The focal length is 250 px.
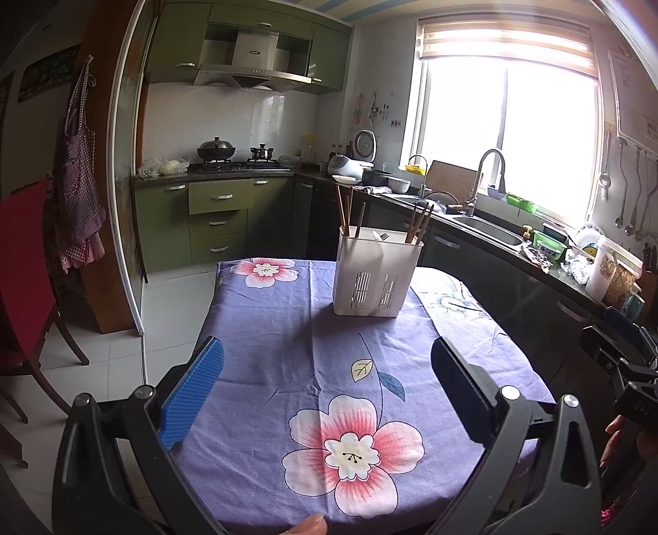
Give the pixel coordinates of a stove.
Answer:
(234, 164)

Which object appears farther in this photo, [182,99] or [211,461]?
[182,99]

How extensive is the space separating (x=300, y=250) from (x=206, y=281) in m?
0.817

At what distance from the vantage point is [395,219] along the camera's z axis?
122.0 centimetres

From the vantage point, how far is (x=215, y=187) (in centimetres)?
154.4

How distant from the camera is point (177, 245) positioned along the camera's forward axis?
1656 mm

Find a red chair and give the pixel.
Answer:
(24, 271)

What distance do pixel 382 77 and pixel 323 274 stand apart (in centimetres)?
199.4

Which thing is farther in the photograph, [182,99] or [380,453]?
[182,99]

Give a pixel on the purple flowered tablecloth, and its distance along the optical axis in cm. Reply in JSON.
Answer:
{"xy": [287, 337], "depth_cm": 40.4}

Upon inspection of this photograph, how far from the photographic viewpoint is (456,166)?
1.417 metres

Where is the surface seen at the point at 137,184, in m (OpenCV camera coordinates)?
(-1.282, -0.577, 1.283)

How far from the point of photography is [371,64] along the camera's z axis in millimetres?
1691

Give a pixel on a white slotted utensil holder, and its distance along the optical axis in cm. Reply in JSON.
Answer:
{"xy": [375, 277], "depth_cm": 43.6}

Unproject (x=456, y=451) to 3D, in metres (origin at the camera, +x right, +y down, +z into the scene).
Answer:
(0.164, 0.231, 0.228)

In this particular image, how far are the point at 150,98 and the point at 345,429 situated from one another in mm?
2493

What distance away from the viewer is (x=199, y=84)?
1536mm

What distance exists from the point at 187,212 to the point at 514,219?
2127mm

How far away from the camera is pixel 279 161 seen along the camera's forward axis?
234.0 cm

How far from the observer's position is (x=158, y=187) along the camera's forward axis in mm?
1379

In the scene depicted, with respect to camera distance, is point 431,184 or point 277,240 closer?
point 431,184
